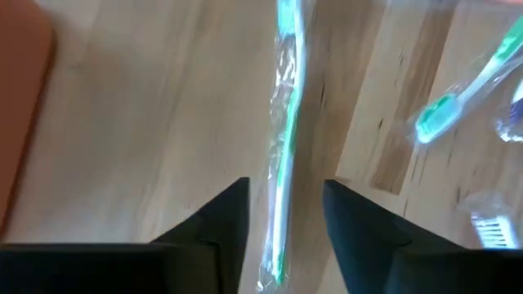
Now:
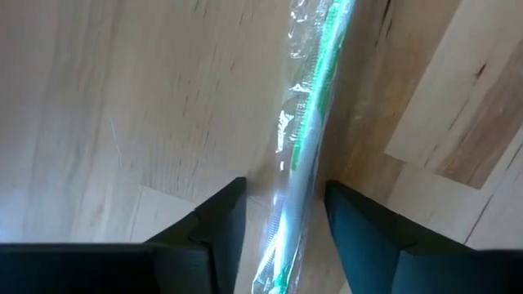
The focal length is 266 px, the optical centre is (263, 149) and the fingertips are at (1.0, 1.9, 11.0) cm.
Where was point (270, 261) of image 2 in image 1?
[270, 243]
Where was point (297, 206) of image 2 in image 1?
[283, 211]
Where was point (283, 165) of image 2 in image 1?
[273, 184]
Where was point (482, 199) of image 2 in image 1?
[401, 201]
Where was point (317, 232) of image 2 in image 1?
[299, 232]
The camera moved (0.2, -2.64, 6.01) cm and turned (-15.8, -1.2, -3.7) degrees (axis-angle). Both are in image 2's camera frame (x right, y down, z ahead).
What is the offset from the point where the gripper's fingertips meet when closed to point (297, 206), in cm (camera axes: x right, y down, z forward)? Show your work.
Match in image 1: (283, 211)
Lens distortion: small
Without the rotation = (283, 211) rotated by (15.8, 1.2, 3.7) degrees = (286, 138)
Parallax in y = 138 − 206 = -68 px
Pixels from centre = 138 − 149 = -11 px
Depth = (focal length × move down − pixels from centre × move ahead) ÷ parallax = (266 × (-2.64) − (-11) × 6.01) ÷ (-68) = (-702.24 − (-66.11)) ÷ (-68) = -636.13 ÷ (-68) = 9.4 cm
Right of the camera = (x − centre x) × depth ÷ focal length = (297 − 263) × 9.4 ÷ 266 = 1.2 cm
Down from the camera = (y − centre y) × depth ÷ focal length = (206 − 149) × 9.4 ÷ 266 = 2.0 cm
From the fingertips = (right, down, depth) − fingertips = (1.2, 2.0, 9.4) − (1.0, 1.9, 11.0) = (0.2, 0.1, -1.6) cm
Between the fingers? yes
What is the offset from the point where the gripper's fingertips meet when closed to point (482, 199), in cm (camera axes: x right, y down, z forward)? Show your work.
Match in image 1: (401, 201)
Lens distortion: small
Without the rotation = (401, 201) rotated by (15.8, 1.2, 3.7) degrees = (404, 136)
Parallax in x = 404 − 482 = -78 px
Pixels from centre = 404 − 263 = 141 px
Depth = (focal length × move right − pixels from centre × move ahead) ÷ parallax = (266 × 0.2 − 141 × 6.01) ÷ (-78) = (53.2 − 847.41) ÷ (-78) = -794.21 ÷ (-78) = 10.2 cm
Right of the camera ≈ 8.6 cm
Down from the camera ≈ 2.0 cm
From the fingertips = (right, down, depth) − fingertips = (8.6, 2.0, 10.2) − (1.0, 1.9, 11.0) = (7.6, 0.1, -0.8) cm
Between the fingers? no
